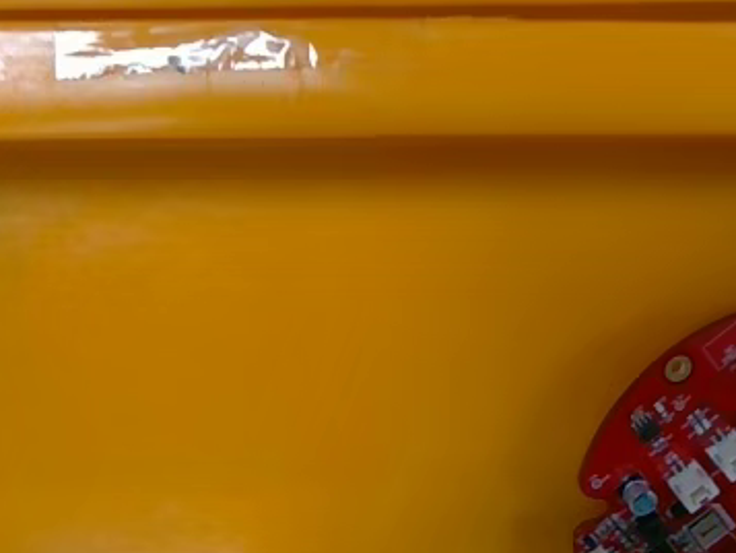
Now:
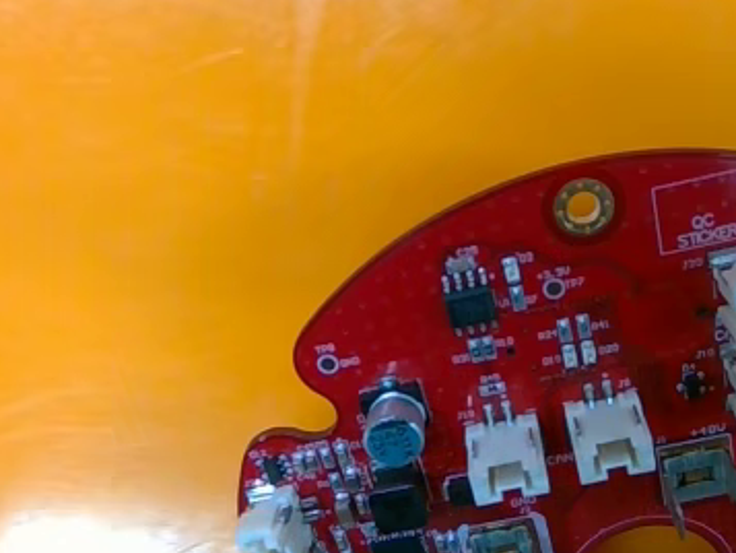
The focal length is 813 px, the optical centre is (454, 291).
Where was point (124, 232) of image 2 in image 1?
[240, 464]
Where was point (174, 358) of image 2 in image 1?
[275, 529]
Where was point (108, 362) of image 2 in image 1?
[236, 538]
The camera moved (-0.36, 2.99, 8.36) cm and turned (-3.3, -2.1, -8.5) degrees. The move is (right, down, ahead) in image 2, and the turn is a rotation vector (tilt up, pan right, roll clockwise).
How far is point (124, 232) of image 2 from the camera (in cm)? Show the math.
Same point in image 1: (240, 464)
Lens distortion: small
With the camera's turn undone = (240, 464) rotated by (3.3, 2.1, 8.5) degrees = (254, 384)
Shift in y = 384 - 232 = 152 px
Pixels from centre = 384 - 291 = 93 px
Depth = (focal length * move down - pixels from centre * move ahead) / shift = (813 * 2.99 - 93 * 8.36) / 152 = (2430.87 - 777.48) / 152 = 1653.39 / 152 = 10.9 cm
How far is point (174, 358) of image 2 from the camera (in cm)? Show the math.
Same point in image 1: (275, 529)
Lens distortion: small
With the camera's turn undone = (275, 529) rotated by (3.3, 2.1, 8.5) degrees = (279, 451)
Shift in x = 279 - 174 = 105 px
Pixels from centre = 279 - 454 = -175 px
Depth = (focal length * move right - pixels from centre * move ahead) / shift = (813 * (-0.36) - (-175) * 8.36) / 105 = (-292.68 - (-1463)) / 105 = 1170.32 / 105 = 11.1 cm
